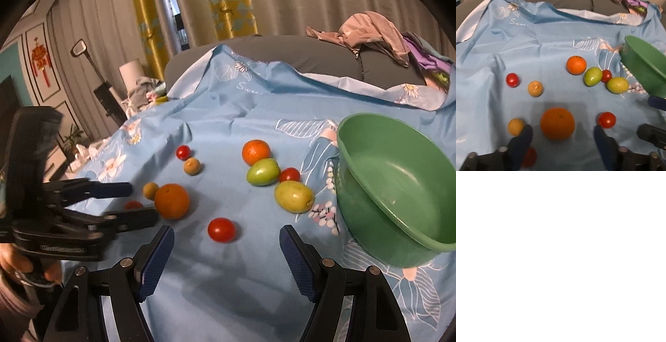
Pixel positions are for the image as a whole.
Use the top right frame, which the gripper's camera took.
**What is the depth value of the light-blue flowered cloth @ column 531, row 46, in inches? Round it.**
Around 10 inches

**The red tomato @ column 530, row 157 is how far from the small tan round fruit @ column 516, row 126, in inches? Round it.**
Around 2 inches

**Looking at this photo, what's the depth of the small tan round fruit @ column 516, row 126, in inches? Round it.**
Around 5 inches

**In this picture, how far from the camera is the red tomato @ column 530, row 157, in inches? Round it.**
Around 4 inches

